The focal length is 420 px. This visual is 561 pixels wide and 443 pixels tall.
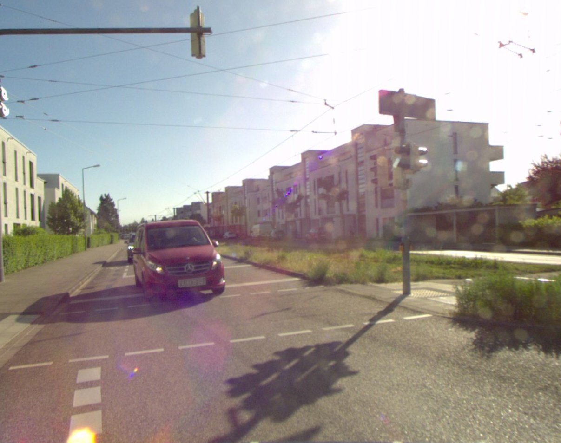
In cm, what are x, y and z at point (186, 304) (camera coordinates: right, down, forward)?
(-226, 196, 975)

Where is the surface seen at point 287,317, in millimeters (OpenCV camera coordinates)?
(96, 1833, 8064)

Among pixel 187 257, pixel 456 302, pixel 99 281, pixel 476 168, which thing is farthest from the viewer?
pixel 476 168

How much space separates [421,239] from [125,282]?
2993 cm

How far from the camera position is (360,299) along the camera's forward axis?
9.49 meters

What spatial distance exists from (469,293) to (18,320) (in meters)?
8.57

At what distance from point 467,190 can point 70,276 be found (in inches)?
1660

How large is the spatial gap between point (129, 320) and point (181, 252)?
2206 mm

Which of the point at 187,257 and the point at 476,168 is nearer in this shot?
the point at 187,257

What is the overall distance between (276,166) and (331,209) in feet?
77.2

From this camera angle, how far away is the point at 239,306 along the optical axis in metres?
9.17

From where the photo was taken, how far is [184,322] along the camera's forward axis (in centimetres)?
800

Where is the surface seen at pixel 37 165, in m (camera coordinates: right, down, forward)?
(-22.50, -5.19, 37.76)

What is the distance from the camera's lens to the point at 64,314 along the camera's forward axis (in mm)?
9425

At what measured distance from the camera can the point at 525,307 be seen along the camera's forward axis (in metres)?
6.11

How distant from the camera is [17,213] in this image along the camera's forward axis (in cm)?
3108

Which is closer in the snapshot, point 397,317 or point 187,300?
point 397,317

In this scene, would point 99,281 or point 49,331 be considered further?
point 99,281

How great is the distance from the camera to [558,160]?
33.7 m

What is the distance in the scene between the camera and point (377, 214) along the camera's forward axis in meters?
47.4

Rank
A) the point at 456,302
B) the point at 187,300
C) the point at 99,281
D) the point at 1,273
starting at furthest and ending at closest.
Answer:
the point at 99,281, the point at 1,273, the point at 187,300, the point at 456,302

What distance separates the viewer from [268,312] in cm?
856

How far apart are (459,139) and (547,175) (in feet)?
48.2
